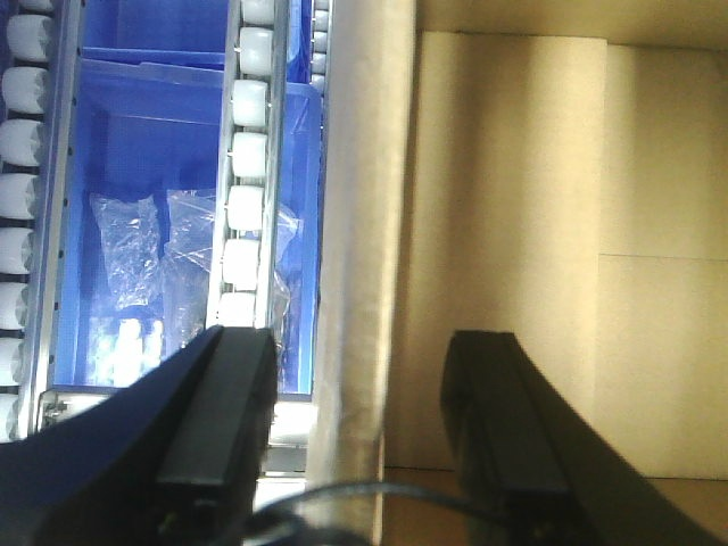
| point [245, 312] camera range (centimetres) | 39 |
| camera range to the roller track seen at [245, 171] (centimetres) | 39 |
